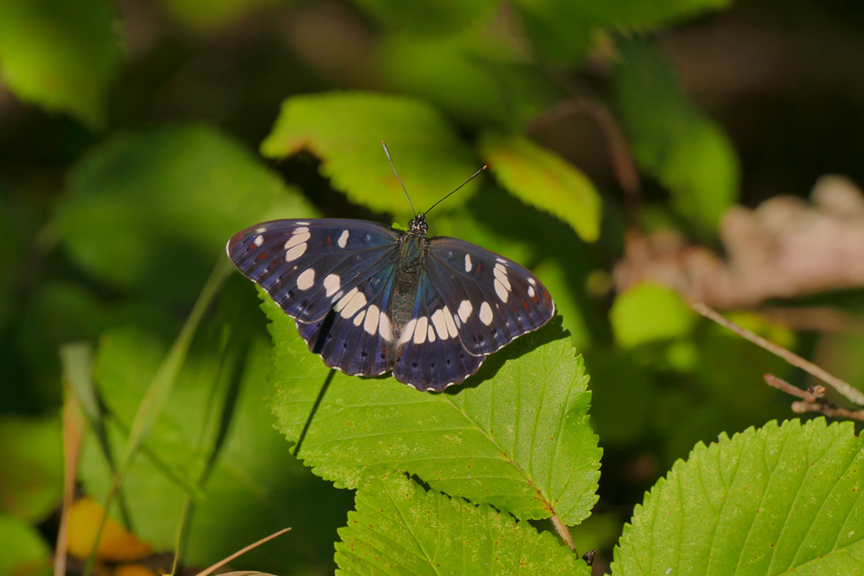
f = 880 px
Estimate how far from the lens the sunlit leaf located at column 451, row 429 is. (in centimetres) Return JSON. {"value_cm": 13.9}
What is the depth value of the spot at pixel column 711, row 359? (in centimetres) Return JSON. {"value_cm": 20.7}
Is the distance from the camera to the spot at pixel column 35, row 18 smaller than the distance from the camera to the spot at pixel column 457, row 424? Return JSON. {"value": false}
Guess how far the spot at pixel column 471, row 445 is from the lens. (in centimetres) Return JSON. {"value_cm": 13.7}
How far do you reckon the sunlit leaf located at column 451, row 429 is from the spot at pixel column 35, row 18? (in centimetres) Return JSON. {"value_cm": 13.5}
